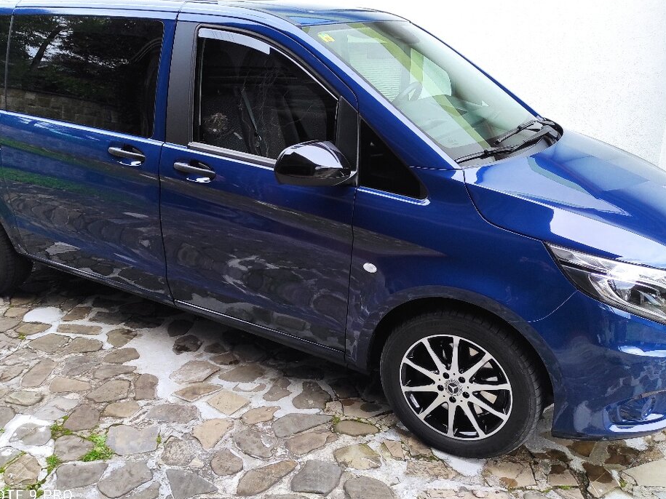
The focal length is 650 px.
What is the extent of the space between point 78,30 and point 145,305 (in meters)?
1.91

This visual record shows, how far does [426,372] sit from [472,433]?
344mm

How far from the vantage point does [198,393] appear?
353 cm

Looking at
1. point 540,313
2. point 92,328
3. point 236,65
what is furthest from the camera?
point 92,328

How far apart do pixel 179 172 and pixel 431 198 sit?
4.40ft

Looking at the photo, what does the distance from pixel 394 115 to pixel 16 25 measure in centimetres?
254

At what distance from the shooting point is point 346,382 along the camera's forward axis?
370 cm

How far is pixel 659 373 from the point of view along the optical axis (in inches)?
104

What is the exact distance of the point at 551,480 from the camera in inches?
119

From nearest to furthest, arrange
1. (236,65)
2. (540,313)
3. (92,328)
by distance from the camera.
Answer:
(540,313), (236,65), (92,328)

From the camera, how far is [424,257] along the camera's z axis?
2.81m

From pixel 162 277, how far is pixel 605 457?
2.43 meters

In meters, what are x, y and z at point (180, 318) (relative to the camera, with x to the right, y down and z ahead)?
(-1.03, 0.46, 4.38)

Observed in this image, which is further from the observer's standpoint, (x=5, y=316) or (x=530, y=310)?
(x=5, y=316)

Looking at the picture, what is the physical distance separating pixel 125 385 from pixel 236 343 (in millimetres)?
740

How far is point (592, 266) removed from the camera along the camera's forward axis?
2576 millimetres

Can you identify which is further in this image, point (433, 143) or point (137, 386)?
point (137, 386)

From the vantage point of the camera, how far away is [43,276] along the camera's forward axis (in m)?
5.01

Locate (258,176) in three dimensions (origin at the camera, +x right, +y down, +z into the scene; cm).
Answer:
(-36, -35, 311)

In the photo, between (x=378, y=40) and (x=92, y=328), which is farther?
(x=92, y=328)

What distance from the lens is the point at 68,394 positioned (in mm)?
3485

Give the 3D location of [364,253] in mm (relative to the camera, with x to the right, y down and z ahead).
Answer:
(139, 17, 2952)

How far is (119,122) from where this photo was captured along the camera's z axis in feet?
11.6
